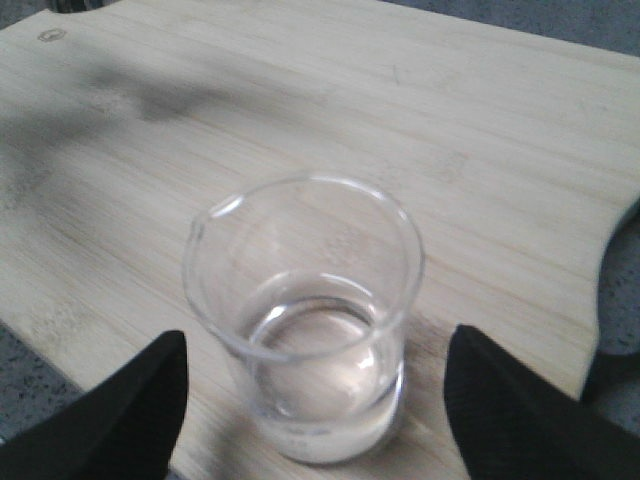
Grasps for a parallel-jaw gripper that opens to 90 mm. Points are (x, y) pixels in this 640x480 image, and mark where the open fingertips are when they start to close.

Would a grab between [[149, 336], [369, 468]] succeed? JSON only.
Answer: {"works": true}

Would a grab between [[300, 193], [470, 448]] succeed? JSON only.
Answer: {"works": true}

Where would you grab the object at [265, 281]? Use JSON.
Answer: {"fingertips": [[145, 333], [424, 234]]}

